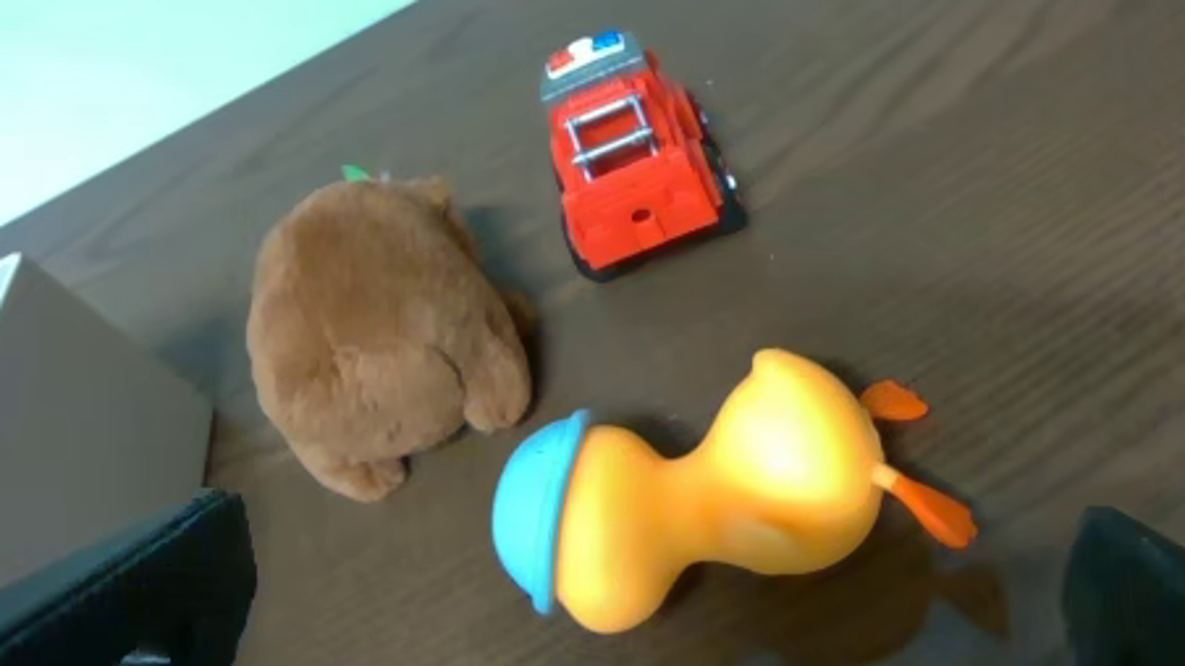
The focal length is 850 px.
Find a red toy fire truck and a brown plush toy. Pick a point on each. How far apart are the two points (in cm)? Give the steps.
Red toy fire truck: pixel (633, 184), depth: about 28.4 cm
Brown plush toy: pixel (381, 326), depth: about 26.1 cm
Gap across the image: about 8.9 cm
Depth gap = 28.4 - 26.1 = 2.3 cm
Straight-line distance = sqrt(gap across the image^2 + depth gap^2) = sqrt(8.9^2 + 2.3^2) = 9.2 cm
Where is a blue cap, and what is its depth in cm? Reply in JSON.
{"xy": [530, 512], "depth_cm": 21.4}
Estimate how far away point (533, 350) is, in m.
0.321
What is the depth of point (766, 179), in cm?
33.6
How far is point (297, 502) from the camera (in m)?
0.312
